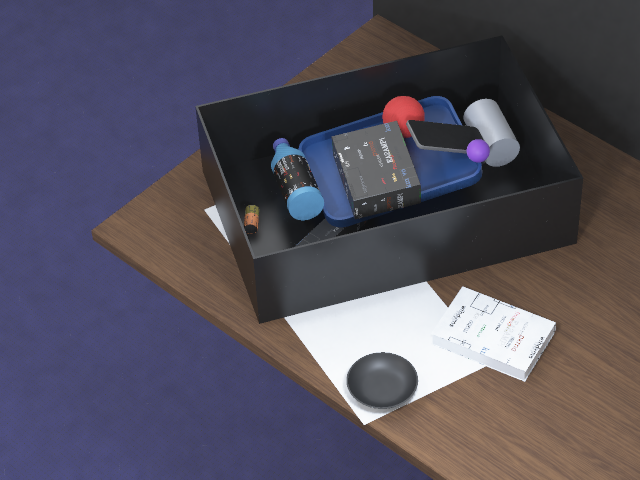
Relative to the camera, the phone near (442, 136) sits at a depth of 3.42 m.
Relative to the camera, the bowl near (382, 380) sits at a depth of 3.19 m.
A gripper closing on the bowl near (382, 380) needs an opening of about 0.12 m.
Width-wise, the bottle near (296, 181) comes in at 0.07 m.
